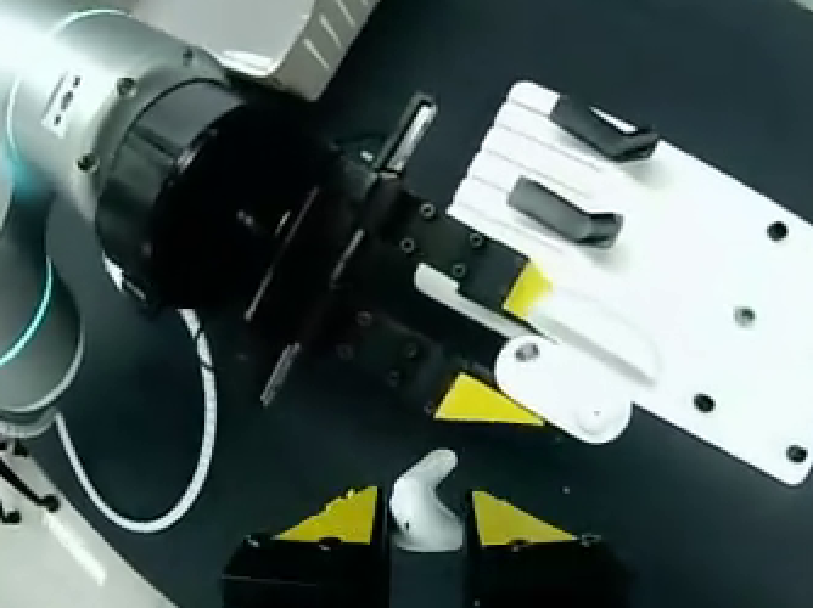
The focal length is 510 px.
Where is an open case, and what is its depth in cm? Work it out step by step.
Location: (575, 400)
Opposite edges: (545, 418), (583, 356)
Size in the image = √((583 − 545)² + (418 − 356)²) = 73 px
Actual size ≈ 2.4 cm
Depth = focal length × actual size ÷ size in the image = 510 × 2.4 ÷ 73 = 16.8 cm
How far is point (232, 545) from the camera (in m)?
0.365
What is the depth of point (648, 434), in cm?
29.6
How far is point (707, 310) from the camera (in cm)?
28.5
